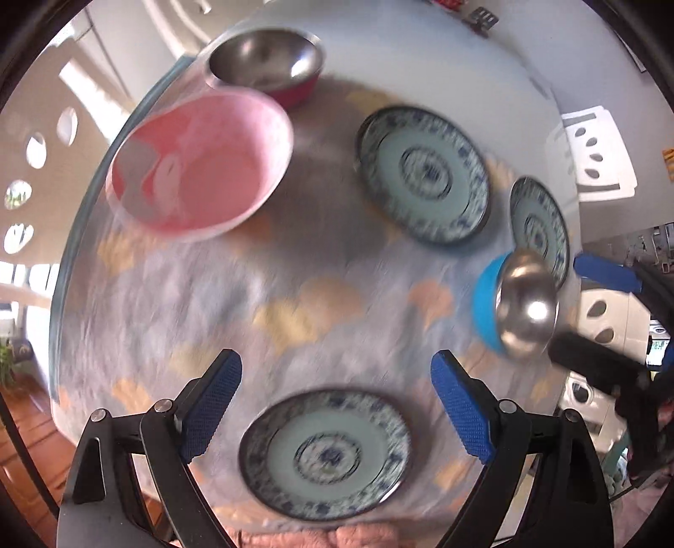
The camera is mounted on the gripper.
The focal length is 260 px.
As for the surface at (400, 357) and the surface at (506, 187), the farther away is the surface at (506, 187).
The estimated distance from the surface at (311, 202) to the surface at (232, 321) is 5 inches.
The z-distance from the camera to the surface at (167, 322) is 7 inches.
